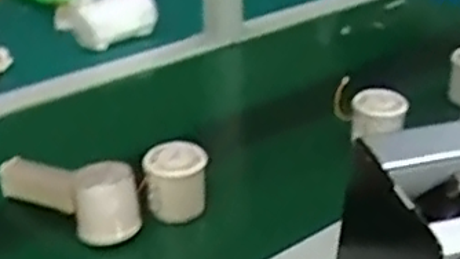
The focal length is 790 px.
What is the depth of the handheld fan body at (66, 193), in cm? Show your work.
Opposite edges: (3, 195), (139, 201)
Real span ≈ 12.8 cm
Span in pixels = √((139 - 3)² + (201 - 195)²) = 136 px
Depth = focal length · real span / span in pixels = 790 · 12.8 / 136 = 74.4 cm
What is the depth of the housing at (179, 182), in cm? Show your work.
Opposite edges: (175, 140), (175, 224)
Real span ≈ 8.1 cm
Span in pixels = 224 - 140 = 84 px
Depth = focal length · real span / span in pixels = 790 · 8.1 / 84 = 76.2 cm
